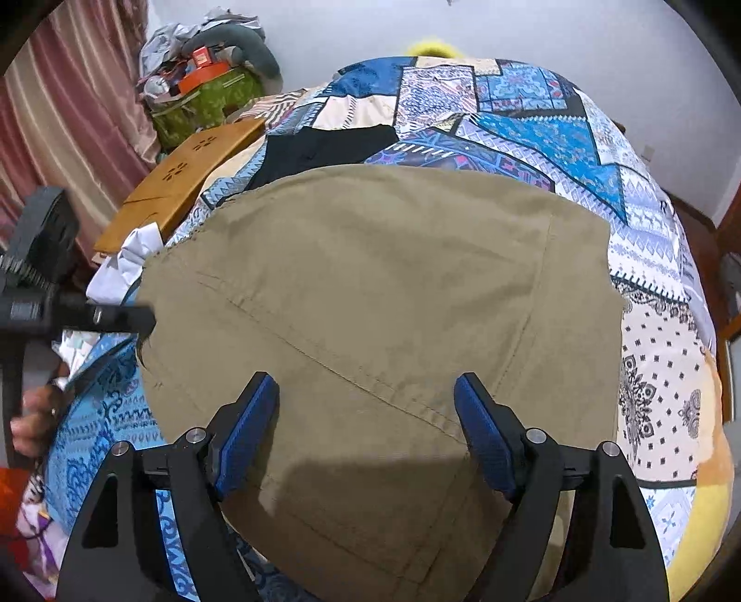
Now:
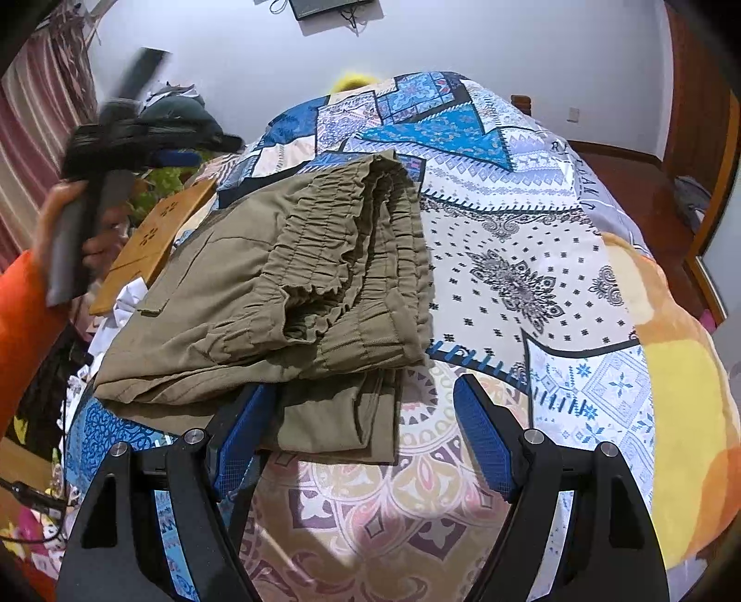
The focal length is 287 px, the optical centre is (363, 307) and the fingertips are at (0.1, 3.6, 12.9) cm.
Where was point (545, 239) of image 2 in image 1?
[657, 336]
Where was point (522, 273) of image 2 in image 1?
[629, 372]
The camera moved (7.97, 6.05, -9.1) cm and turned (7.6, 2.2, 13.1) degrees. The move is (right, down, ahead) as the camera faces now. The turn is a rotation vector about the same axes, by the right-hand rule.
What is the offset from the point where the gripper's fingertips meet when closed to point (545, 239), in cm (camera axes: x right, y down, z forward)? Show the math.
Same point in image 1: (657, 336)
Lens distortion: too large to triangulate
Depth by eye ≈ 26.3 cm
Right of the camera ≈ 20.0 cm
Down from the camera ≈ -7.5 cm
Offset = (right, down, depth) - fingertips = (20.0, -7.5, 26.3) - (0.1, 3.6, 12.9) = (19.9, -11.1, 13.4) cm
Is that point where the fingertips would close? no
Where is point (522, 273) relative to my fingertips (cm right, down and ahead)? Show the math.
Same point in image 1: (629, 372)
Lens distortion: too large to triangulate
Depth by eye ≈ 26.3 cm
Right of the camera ≈ 16.5 cm
Down from the camera ≈ -3.5 cm
Offset = (right, down, depth) - fingertips = (16.5, -3.5, 26.3) - (0.1, 3.6, 12.9) = (16.4, -7.1, 13.4) cm
Is that point where the fingertips would close? no
